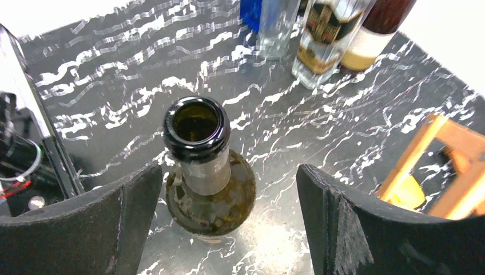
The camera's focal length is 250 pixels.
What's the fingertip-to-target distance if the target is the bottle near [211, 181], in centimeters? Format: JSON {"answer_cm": 2.0}
